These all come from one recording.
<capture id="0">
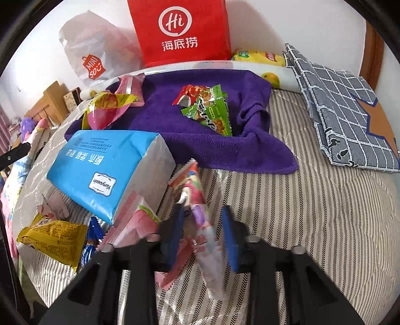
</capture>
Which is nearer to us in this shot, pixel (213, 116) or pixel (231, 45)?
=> Pixel (213, 116).
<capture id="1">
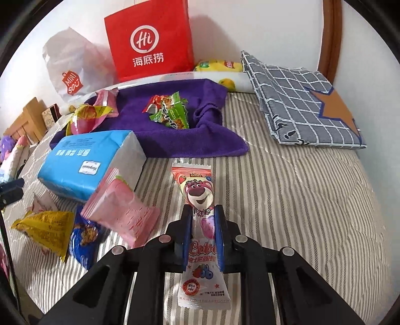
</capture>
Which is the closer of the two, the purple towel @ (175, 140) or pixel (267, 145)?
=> The purple towel @ (175, 140).
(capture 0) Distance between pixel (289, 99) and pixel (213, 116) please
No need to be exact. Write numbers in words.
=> Nineteen centimetres.
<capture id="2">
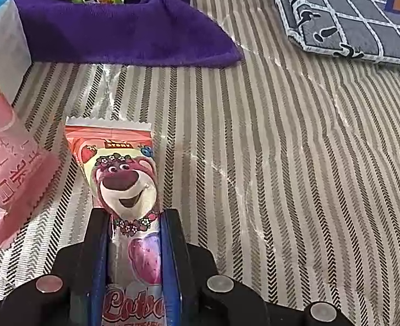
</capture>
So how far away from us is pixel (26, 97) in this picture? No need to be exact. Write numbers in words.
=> Eighteen centimetres.
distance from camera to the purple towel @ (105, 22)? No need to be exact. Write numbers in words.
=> Eighteen centimetres.
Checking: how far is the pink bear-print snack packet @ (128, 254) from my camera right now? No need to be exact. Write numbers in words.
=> Eleven centimetres.
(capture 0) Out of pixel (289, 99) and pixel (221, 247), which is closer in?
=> Pixel (221, 247).
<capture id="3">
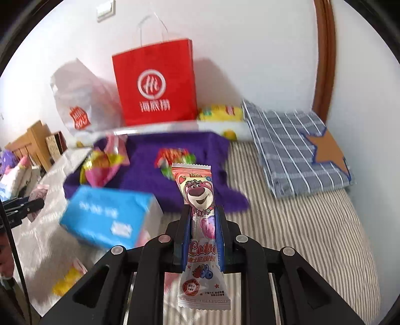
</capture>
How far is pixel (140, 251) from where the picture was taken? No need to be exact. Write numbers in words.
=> Seven centimetres.
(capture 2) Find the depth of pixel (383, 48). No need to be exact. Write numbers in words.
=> Twenty-four centimetres.
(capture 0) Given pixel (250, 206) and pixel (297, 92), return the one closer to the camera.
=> Pixel (250, 206).
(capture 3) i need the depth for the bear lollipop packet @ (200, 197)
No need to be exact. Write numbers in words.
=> Twelve centimetres.
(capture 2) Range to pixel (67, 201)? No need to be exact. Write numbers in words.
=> Fifteen centimetres.
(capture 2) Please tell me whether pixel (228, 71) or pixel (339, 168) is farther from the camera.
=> Pixel (228, 71).
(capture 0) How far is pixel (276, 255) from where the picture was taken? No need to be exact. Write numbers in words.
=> Six centimetres.
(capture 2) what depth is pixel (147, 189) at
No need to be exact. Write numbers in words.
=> Twelve centimetres.
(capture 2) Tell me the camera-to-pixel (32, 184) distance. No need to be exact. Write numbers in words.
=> Thirteen centimetres.
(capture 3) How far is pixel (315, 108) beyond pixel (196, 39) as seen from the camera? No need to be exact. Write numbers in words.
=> Eight centimetres.
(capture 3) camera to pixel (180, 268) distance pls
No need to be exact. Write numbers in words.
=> Six centimetres.
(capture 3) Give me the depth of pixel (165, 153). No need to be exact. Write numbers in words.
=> Thirty-two centimetres.
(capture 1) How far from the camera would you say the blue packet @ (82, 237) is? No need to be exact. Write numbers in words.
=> Twelve centimetres.
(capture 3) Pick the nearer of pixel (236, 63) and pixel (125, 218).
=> Pixel (125, 218).
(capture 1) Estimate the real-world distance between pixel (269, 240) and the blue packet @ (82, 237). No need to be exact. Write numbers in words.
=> Nineteen centimetres.
